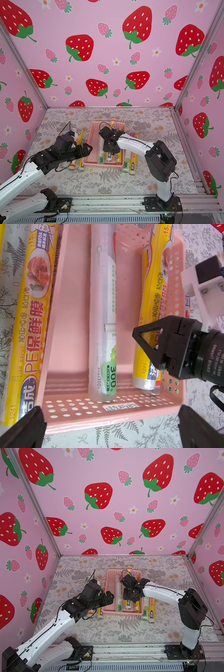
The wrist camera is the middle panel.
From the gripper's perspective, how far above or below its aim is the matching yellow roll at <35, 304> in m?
up 0.021 meters

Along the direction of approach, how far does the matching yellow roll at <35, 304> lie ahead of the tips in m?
0.132 meters

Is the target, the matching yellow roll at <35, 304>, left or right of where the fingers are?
left

